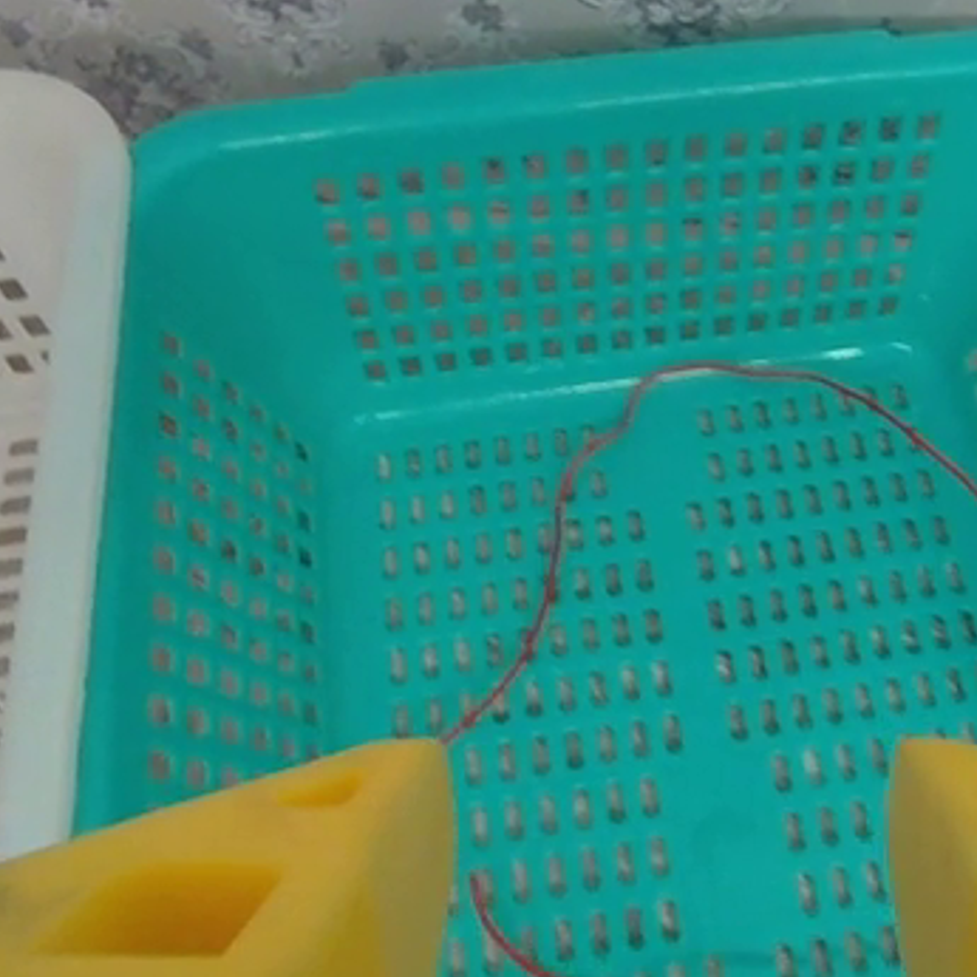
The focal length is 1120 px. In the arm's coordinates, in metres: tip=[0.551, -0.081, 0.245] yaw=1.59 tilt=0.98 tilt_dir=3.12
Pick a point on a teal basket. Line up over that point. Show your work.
Teal basket: at (219, 556)
Going straight down, the gripper lands at: (619, 958)
Offset right in the picture ≈ -0.096 m
Offset up in the picture ≈ 0.079 m
Picture right, in the arm's axes = (cos(yaw), sin(yaw)) = (cos(1.59), sin(1.59)) = (-0.019, 1.000)
Picture up, in the arm's axes = (-sin(yaw), cos(yaw)) = (-1.000, -0.019)
Move = offset right * picture right + offset up * picture up = -0.096 * (-0.019, 1.000) + 0.079 * (-1.000, -0.019) = (-0.077, -0.098) m
Target = tip + move = (0.551, -0.081) + (-0.077, -0.098) = (0.474, -0.179) m
Distance to move = sqrt((-0.077)^2 + (-0.098)^2) = 0.125 m
Lined up before the move (within 0.02 m)? 0.125 >= 0.02, so no
